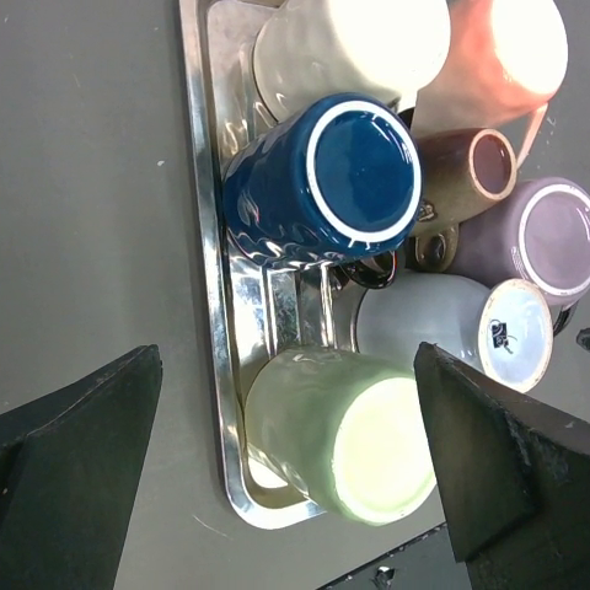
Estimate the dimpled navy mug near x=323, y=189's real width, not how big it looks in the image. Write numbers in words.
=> Seventy-five millimetres
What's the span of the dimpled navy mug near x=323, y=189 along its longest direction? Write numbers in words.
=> One hundred twelve millimetres
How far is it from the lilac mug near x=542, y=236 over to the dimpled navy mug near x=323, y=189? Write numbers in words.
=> One hundred sixty millimetres
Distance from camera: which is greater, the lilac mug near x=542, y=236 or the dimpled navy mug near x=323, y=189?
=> The lilac mug
